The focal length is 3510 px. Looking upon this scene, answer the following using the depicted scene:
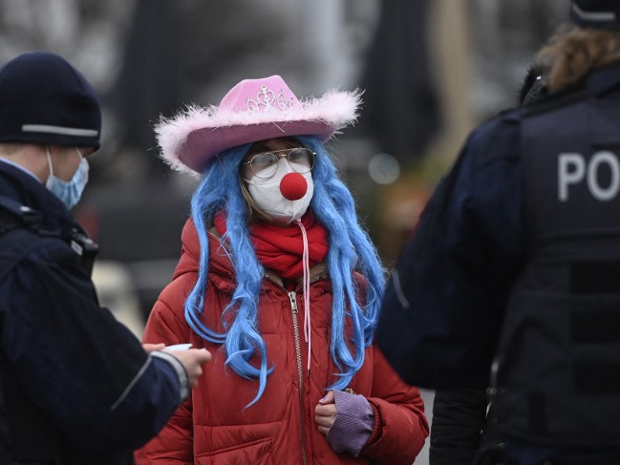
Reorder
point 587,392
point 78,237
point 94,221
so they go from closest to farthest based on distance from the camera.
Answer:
point 587,392, point 78,237, point 94,221

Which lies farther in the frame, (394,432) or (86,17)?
(86,17)

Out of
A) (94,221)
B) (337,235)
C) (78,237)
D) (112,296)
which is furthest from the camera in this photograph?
(94,221)

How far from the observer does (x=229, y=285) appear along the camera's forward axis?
8578 millimetres

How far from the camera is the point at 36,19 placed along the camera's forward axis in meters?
71.6

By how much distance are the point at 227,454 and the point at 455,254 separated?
79.0 inches

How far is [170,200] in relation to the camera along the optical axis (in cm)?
3662

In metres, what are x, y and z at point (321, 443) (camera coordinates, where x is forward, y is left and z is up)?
(8.33, -0.03, -0.50)

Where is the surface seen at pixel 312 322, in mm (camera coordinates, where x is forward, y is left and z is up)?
(8532, -7, -218)

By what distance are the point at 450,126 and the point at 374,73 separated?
6.66 metres

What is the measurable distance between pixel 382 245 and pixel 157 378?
33696 millimetres

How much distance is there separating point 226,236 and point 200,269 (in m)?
0.14

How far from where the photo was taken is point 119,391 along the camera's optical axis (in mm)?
6971

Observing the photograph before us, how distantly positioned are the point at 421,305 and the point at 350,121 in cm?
260

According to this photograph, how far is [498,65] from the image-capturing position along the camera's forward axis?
7871 cm

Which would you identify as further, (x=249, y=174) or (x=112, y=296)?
(x=112, y=296)

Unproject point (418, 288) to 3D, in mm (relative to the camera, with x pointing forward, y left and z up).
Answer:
(6494, -201, -104)

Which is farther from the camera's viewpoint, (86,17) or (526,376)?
(86,17)

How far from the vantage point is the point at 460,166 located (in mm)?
6416

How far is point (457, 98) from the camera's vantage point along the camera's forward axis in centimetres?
4904

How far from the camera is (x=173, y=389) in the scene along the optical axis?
7234 millimetres

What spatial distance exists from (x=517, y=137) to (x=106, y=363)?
1.08 m

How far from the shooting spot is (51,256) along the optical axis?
700 cm
